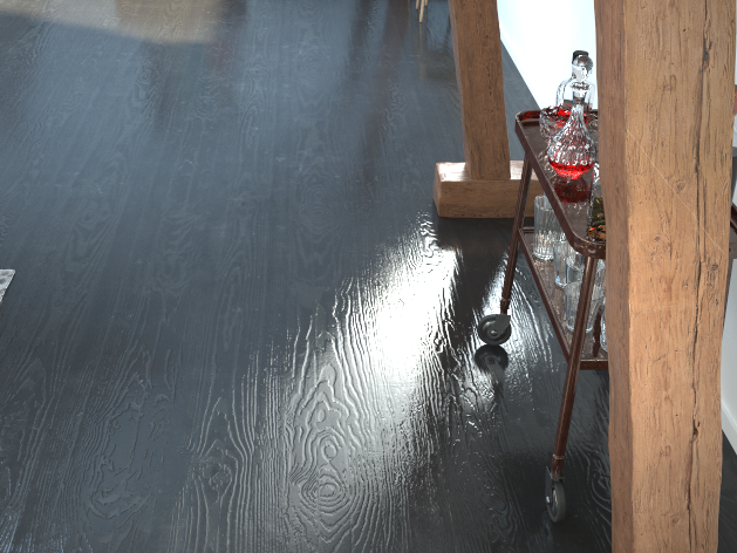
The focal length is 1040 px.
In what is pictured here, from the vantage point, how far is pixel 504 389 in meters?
2.90

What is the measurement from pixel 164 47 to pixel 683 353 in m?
4.39

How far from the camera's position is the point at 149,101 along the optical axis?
4.78 m

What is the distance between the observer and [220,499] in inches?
98.1

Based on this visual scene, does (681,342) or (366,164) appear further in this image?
(366,164)

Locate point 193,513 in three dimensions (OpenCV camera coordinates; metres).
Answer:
(-0.41, 0.55, 2.45)

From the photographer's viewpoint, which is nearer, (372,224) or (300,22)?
(372,224)

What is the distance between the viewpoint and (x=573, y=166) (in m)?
2.38

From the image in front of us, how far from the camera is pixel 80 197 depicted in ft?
12.8

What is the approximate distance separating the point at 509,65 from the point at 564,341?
326cm

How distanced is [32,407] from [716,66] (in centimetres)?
206

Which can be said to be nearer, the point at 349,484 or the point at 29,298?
the point at 349,484

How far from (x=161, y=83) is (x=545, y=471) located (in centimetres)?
312

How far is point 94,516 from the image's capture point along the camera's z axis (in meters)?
2.44

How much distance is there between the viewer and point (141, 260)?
137 inches

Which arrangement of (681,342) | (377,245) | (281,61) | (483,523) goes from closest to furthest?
(681,342) < (483,523) < (377,245) < (281,61)

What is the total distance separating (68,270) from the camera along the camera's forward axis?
3.42 metres

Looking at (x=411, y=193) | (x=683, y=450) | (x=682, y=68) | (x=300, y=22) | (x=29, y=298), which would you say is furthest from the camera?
(x=300, y=22)

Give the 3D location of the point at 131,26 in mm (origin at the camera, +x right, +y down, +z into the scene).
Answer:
(-1326, -1402, 5792)

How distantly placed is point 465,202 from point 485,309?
0.64 m

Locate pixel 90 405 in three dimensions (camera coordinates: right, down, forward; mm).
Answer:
(-742, 345, 2795)

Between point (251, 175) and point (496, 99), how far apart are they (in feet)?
3.47

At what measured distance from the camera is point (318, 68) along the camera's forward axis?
206 inches
